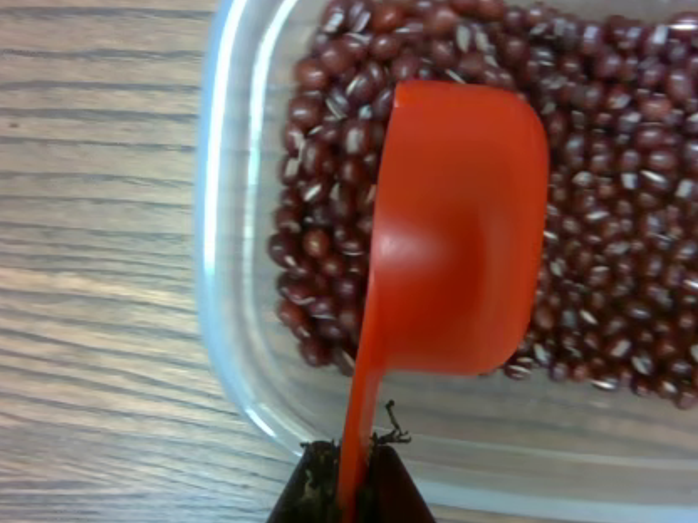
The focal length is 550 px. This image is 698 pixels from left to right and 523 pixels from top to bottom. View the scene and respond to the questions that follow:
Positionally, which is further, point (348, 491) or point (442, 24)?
point (442, 24)

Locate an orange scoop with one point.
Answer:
(450,225)

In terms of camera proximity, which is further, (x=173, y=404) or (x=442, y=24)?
(x=173, y=404)

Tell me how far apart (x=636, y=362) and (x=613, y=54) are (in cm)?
8.0

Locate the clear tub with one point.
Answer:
(252, 376)

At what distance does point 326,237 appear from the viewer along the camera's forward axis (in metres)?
0.146

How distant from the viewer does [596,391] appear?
0.175 metres

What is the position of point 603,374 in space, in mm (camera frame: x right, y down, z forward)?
(70, 31, 147)

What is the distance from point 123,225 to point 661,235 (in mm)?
156

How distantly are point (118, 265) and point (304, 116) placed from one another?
80mm

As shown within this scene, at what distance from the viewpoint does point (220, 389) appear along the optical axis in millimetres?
180

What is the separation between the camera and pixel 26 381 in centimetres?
18.3

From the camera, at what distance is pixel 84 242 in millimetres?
175

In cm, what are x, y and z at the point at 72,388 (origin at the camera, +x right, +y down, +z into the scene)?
(-9.2, 4.2, 18.2)

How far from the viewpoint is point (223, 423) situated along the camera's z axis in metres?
0.182

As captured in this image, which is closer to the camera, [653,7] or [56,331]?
[653,7]

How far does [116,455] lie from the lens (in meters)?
0.185

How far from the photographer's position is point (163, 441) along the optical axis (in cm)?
18.4

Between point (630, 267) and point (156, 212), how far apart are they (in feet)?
0.456

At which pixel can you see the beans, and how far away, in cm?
(670,208), 13.9 cm
